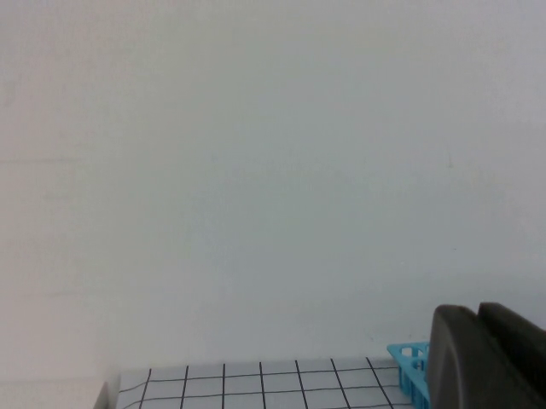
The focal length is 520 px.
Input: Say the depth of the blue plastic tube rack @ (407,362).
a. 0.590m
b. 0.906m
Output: a.
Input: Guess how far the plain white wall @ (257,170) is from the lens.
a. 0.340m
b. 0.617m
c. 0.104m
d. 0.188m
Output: b.
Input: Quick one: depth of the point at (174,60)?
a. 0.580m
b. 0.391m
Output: a.
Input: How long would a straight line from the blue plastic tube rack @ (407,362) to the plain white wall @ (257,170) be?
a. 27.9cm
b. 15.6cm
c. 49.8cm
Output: a.
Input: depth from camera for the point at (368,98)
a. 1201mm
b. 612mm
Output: b.
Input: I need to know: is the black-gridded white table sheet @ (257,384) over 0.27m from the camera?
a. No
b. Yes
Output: b.
